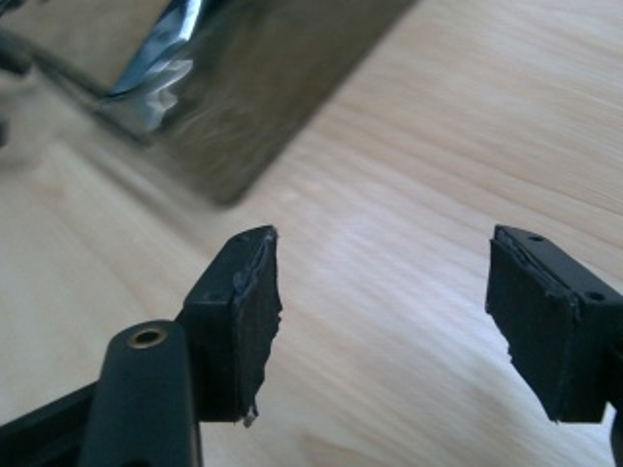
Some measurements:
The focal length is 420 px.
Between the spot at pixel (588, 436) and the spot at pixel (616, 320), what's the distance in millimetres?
80 millimeters
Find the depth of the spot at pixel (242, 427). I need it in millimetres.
160 millimeters
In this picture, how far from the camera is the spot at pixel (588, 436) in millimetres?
120 millimeters
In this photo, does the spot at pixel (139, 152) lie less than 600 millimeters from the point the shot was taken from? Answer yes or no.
Yes
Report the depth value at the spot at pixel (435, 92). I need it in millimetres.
208 millimeters
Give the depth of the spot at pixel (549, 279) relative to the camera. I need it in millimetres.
75 millimeters
